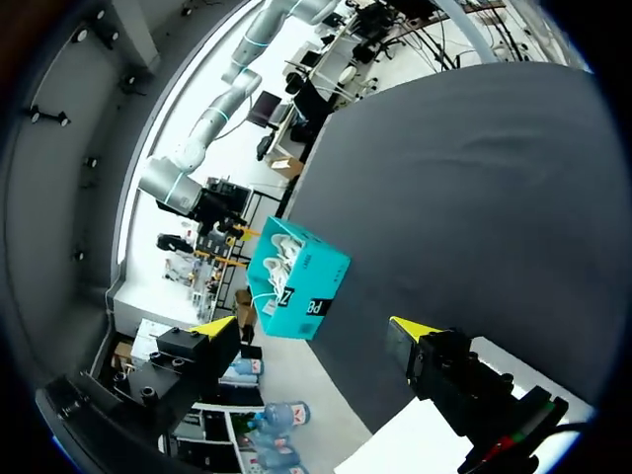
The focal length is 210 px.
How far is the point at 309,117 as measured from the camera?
7.415 ft

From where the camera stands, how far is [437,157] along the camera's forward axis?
398 millimetres

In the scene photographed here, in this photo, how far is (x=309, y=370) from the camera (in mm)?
1701

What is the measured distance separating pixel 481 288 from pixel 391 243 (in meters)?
0.241

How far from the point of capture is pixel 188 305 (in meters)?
3.134

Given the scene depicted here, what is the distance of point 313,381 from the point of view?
160.2 cm

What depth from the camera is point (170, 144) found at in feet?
7.884

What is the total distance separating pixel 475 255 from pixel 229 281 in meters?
3.765

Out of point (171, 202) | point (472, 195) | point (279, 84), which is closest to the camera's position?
point (472, 195)

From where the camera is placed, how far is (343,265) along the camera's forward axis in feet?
1.850

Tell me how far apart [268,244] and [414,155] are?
2.157 feet

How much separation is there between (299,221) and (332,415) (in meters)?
1.546

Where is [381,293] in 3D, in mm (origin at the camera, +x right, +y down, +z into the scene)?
(153, 117, 445)

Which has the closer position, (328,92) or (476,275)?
(476,275)

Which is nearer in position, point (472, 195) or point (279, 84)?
point (472, 195)

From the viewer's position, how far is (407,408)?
19.0cm

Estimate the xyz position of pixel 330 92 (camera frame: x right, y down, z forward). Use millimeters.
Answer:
(283, -2622, 2957)

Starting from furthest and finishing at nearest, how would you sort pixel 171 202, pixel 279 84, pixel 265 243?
1. pixel 279 84
2. pixel 265 243
3. pixel 171 202

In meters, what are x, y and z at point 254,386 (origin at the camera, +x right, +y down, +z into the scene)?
(-0.885, 2.137, 2.457)

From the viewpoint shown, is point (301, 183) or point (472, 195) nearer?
point (472, 195)

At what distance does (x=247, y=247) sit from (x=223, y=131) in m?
1.979

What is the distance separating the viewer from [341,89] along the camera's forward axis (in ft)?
8.765

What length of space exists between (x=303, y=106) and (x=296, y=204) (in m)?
1.746
